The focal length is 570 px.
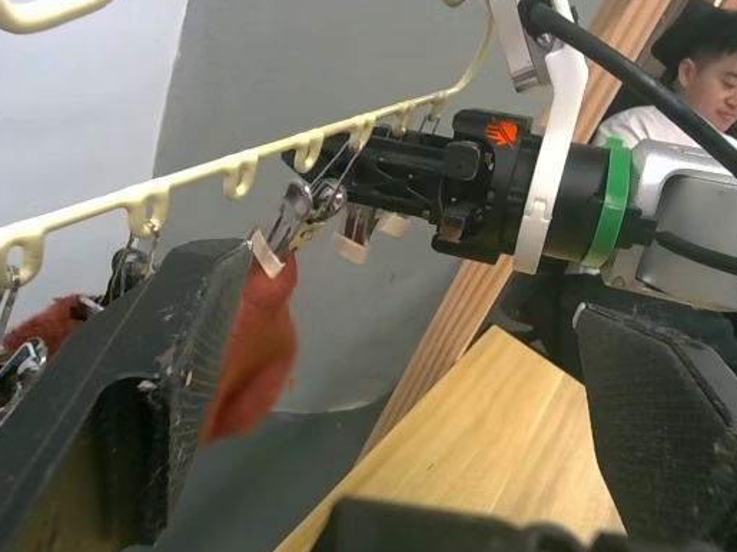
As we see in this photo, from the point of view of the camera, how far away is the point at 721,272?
19.9cm

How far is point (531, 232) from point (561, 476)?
0.369 metres

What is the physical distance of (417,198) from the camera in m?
0.214

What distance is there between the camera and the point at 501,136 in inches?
8.23

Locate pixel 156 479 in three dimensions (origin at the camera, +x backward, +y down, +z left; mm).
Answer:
(-70, 25, 26)

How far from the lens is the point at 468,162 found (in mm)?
201

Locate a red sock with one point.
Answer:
(252, 343)

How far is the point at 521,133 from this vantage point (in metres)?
0.209

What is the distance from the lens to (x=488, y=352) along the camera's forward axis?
2.186 feet

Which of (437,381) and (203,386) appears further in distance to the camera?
(437,381)

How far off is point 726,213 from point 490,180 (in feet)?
0.273

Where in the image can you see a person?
(711, 66)

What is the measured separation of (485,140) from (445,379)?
0.445 m

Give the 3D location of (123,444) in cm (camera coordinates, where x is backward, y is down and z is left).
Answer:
(-6.6, 2.0, 2.9)

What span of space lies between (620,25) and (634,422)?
0.455m

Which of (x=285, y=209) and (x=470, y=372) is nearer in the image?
(x=285, y=209)

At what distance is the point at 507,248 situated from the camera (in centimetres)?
22.1

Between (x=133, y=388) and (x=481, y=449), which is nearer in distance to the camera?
(x=133, y=388)

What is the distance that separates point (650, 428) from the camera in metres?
0.082
